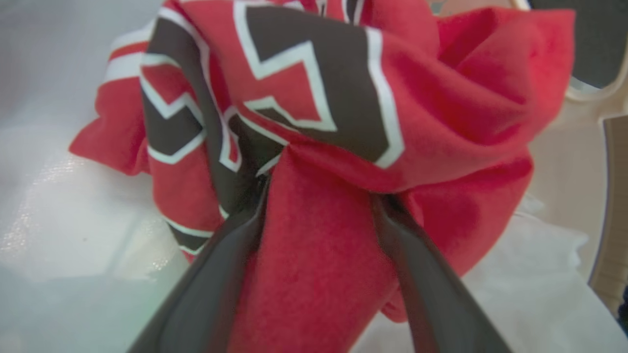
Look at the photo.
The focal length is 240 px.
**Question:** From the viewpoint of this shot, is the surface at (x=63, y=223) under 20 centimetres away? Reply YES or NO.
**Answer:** YES

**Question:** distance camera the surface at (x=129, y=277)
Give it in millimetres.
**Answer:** The surface at (x=129, y=277) sits about 119 millimetres away.

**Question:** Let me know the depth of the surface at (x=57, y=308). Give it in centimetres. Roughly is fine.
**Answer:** I'd estimate 10 centimetres.

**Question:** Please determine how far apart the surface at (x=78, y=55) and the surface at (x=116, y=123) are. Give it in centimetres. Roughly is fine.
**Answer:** approx 3 centimetres

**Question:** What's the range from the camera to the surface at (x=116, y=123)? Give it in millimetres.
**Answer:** It's roughly 92 millimetres from the lens.

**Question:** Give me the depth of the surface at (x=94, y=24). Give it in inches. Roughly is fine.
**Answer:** It's about 4 inches away.

